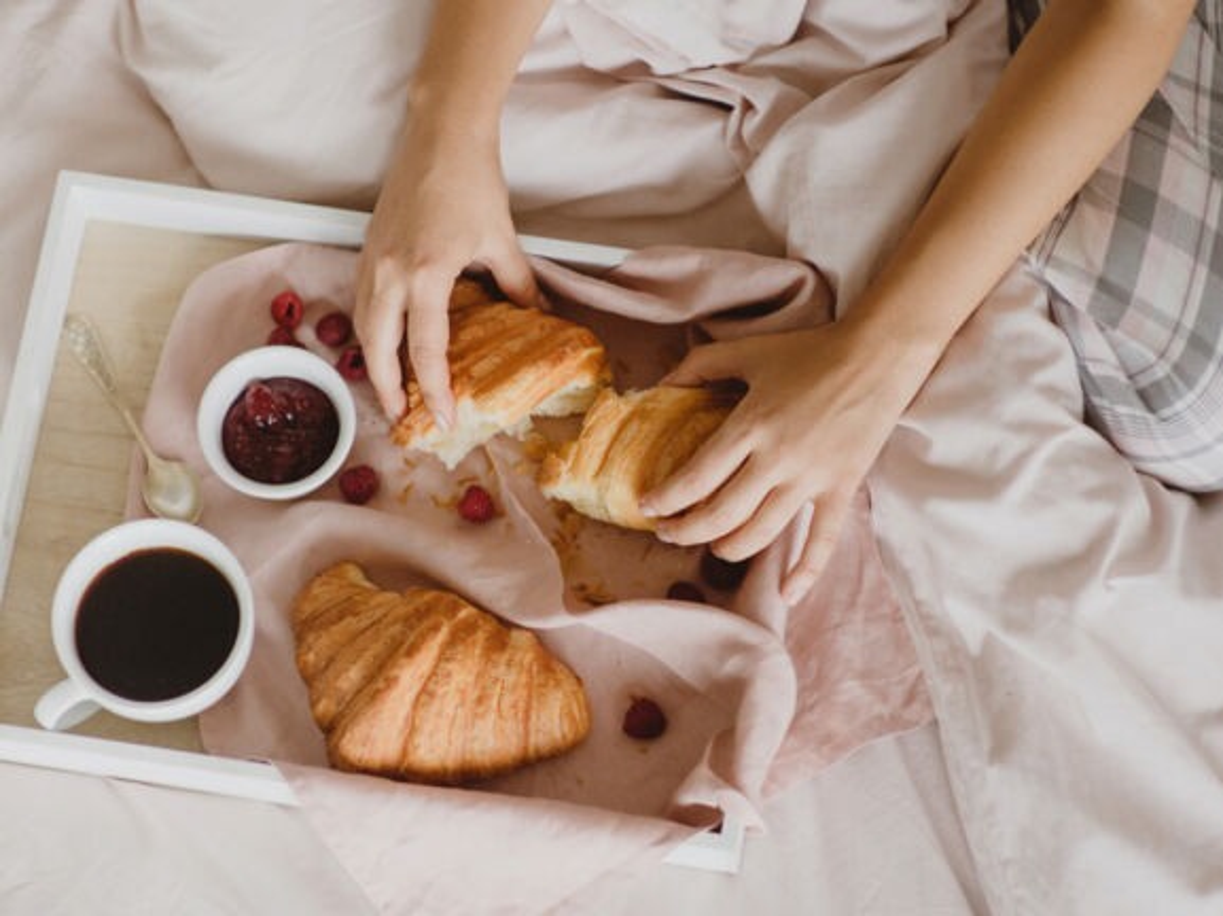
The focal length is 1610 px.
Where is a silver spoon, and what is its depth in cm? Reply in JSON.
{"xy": [160, 471], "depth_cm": 79.7}
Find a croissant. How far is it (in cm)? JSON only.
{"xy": [429, 683], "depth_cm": 76.8}
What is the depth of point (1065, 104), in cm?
79.6
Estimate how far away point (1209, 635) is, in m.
0.81
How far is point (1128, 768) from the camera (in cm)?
79.6
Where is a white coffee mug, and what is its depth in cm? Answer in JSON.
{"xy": [68, 603], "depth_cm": 75.3}
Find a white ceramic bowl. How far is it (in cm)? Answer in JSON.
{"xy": [268, 370], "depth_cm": 81.0}
